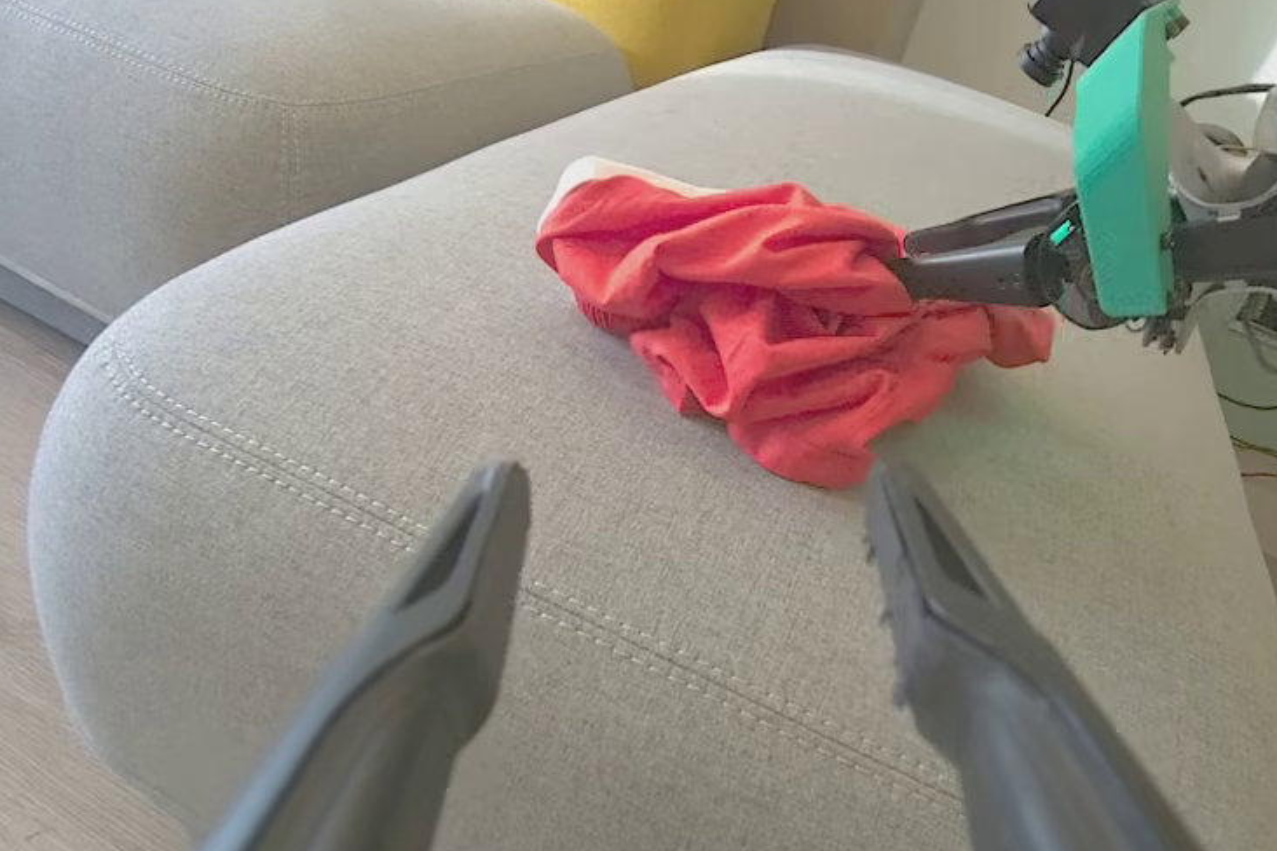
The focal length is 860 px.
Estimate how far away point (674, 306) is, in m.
0.331
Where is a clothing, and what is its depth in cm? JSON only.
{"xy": [737, 278], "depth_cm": 31.3}
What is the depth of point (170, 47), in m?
0.594
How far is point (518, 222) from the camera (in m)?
0.448
